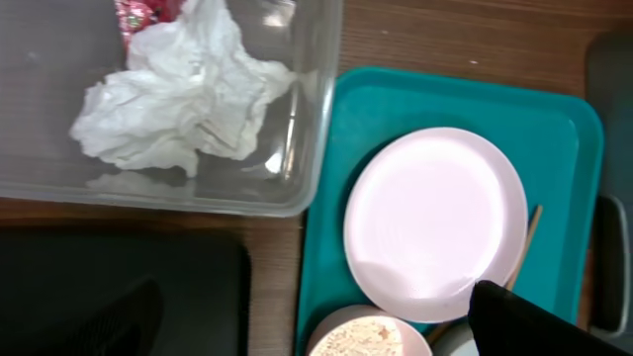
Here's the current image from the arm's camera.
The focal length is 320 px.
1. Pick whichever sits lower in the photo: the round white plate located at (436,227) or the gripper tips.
the gripper tips
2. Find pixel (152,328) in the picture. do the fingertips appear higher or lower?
higher
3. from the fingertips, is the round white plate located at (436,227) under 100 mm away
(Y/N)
N
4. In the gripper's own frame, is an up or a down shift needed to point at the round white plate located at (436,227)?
down
